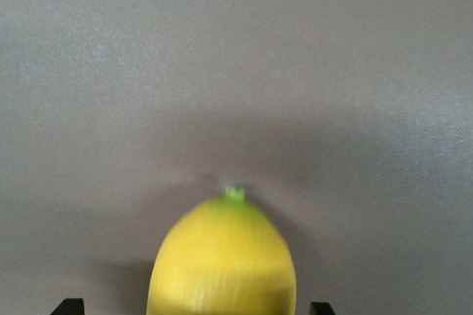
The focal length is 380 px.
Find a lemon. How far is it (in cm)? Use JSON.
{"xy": [222, 289], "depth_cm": 13.8}
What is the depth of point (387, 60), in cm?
17.7
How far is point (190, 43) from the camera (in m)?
0.176
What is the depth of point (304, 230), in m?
0.193
